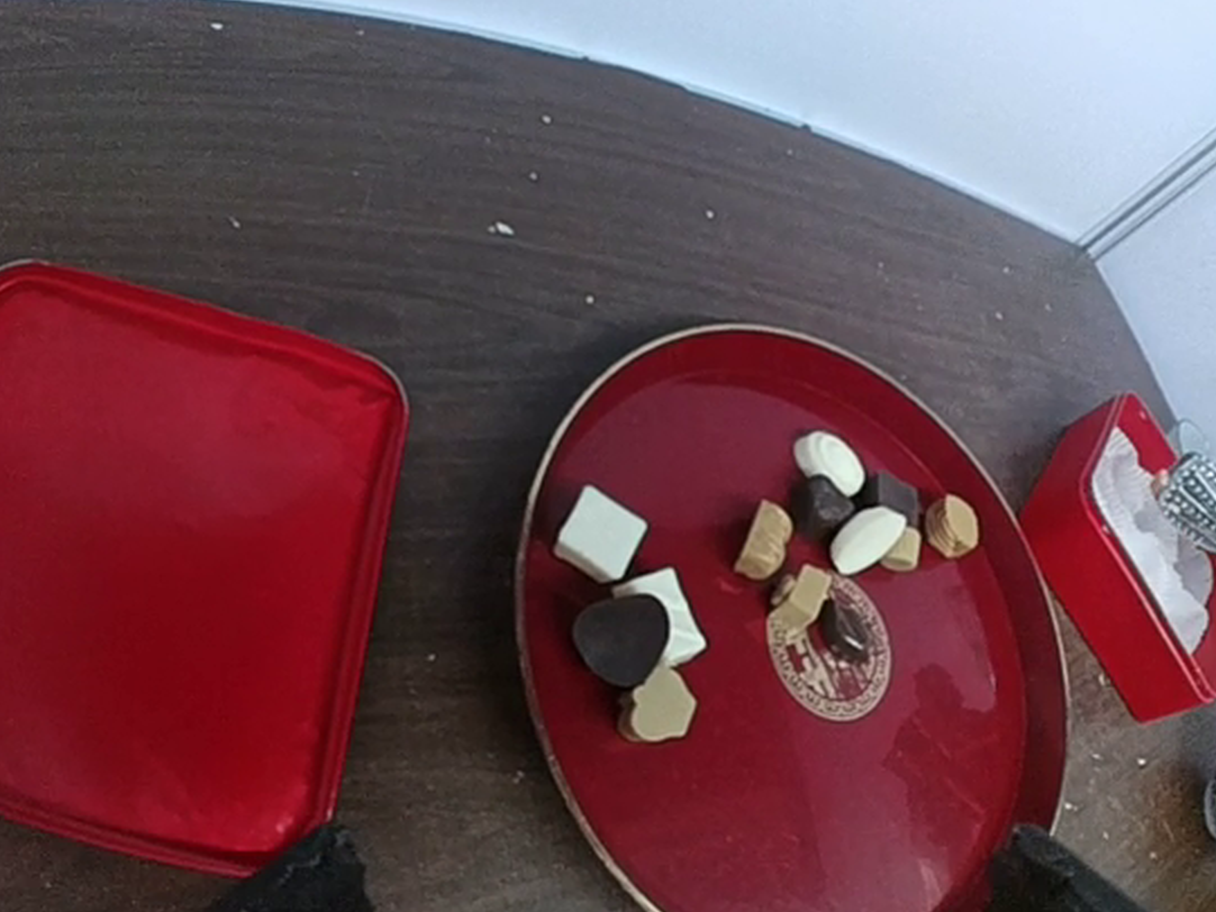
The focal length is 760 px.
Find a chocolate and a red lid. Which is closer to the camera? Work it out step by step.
Chocolate: pixel (619, 634), depth ≈ 25.3 cm
Red lid: pixel (165, 470), depth ≈ 21.8 cm
Compare the depths: 21.8 < 25.3
Closer: red lid
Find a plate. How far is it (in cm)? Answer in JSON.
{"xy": [810, 841], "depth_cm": 27.6}
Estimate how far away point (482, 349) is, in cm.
30.6
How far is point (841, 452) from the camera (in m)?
0.36
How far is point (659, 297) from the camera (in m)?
0.37
